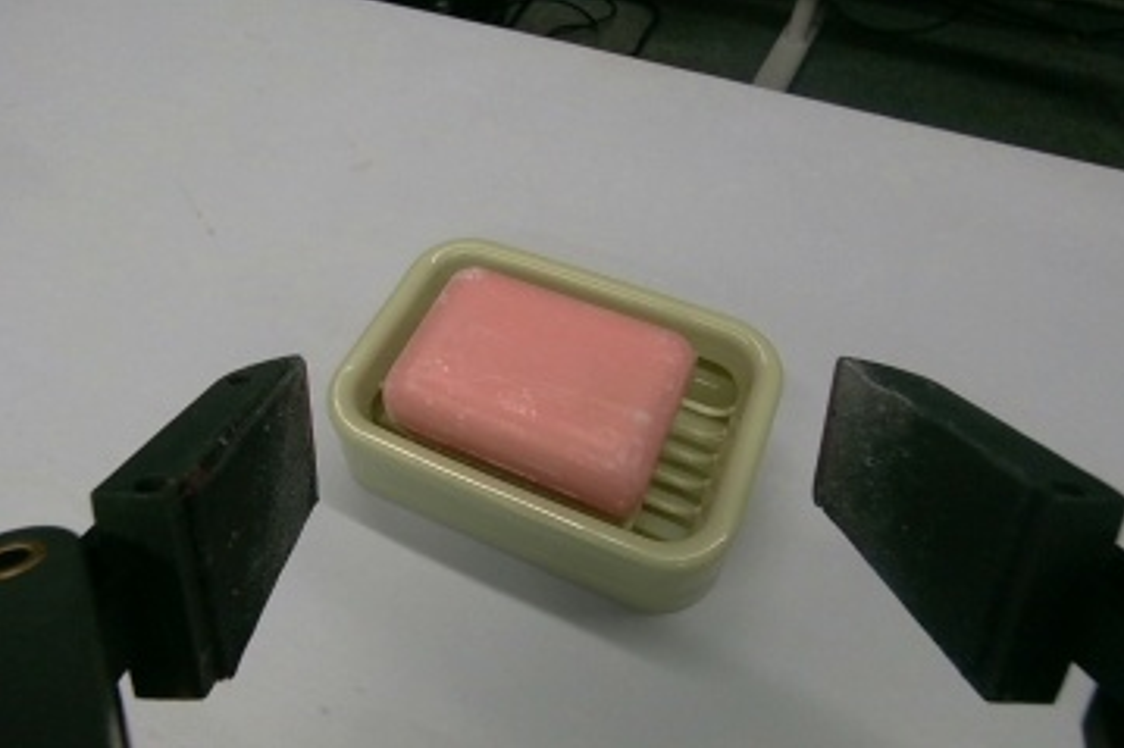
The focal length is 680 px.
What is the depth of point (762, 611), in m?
0.19
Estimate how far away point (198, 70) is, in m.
0.35
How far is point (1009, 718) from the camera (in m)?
0.17
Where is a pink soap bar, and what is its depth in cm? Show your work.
Pixel: (536, 380)
Edge pixels: (417, 330), (665, 433)
Apparent span = sqrt((665 - 417)^2 + (433 - 330)^2) = 269 px
Real span: about 7.5 cm
Depth = focal length * real span / apparent span = 680 * 7.5 / 269 = 19.0 cm
